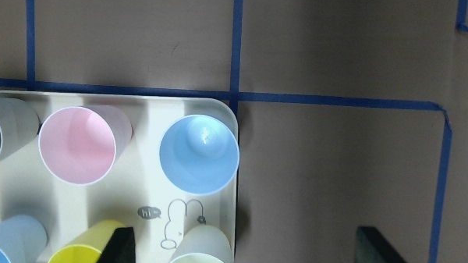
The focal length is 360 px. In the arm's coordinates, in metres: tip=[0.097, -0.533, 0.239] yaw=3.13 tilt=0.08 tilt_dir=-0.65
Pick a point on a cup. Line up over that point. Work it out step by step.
Cup: at (4, 250)
Where the gripper would land: (246, 137)
Offset right in the picture ~ -0.249 m
Offset up in the picture ~ -0.102 m
Picture right, in the arm's axes = (cos(yaw), sin(yaw)) = (cos(3.13), sin(3.13)) = (-1.000, 0.012)
Picture up, in the arm's axes = (-sin(yaw), cos(yaw)) = (-0.012, -1.000)
Move = offset right * picture right + offset up * picture up = -0.249 * (-1.000, 0.012) + (-0.102) * (-0.012, -1.000) = (0.250, 0.099) m
Goal = tip + move = (0.097, -0.533) + (0.250, 0.099) = (0.347, -0.434) m
Length of the move = sqrt(0.250**2 + 0.099**2) = 0.269 m
Lined up to begin with (within 0.02 m)? 0.269 >= 0.02, so no
